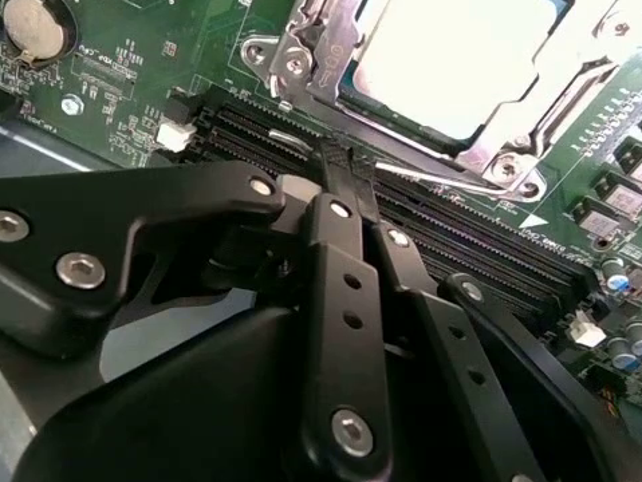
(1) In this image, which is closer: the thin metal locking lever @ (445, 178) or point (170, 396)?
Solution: point (170, 396)
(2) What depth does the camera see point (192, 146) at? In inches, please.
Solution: 6.5 in
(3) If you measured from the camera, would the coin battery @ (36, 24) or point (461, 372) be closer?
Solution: point (461, 372)
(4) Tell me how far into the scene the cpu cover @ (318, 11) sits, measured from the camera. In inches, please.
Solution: 5.5 in
